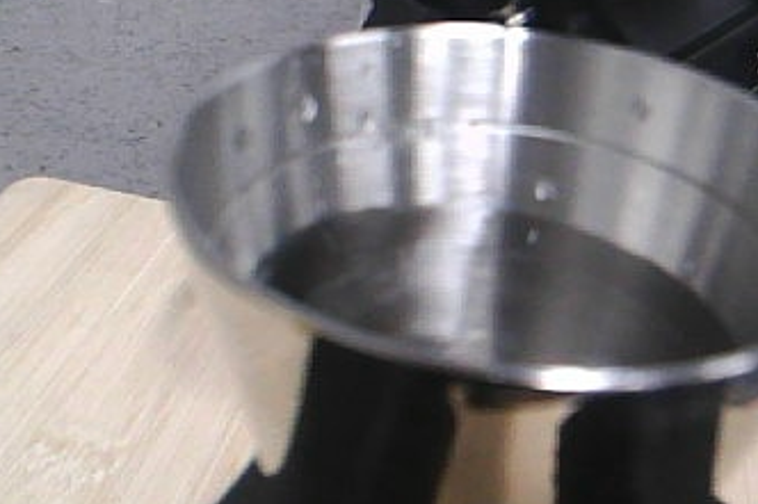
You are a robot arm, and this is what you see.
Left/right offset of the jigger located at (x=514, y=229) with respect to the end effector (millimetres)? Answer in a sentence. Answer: It's 5 mm right.
